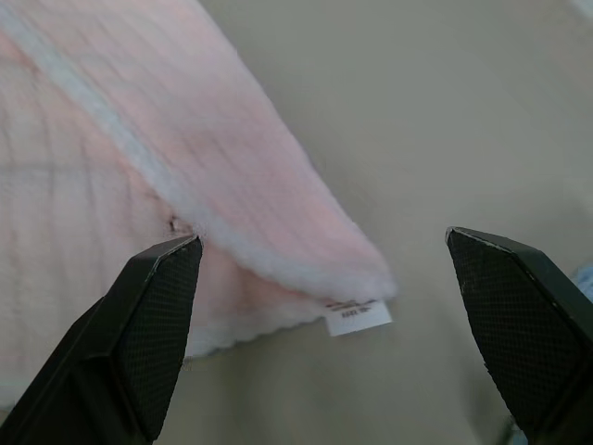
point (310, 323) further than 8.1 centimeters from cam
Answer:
yes
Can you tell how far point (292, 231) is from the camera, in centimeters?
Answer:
15.1 centimeters
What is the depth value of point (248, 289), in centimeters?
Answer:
13.3 centimeters
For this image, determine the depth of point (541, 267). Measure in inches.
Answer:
2.8 inches
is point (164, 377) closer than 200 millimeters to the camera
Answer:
yes
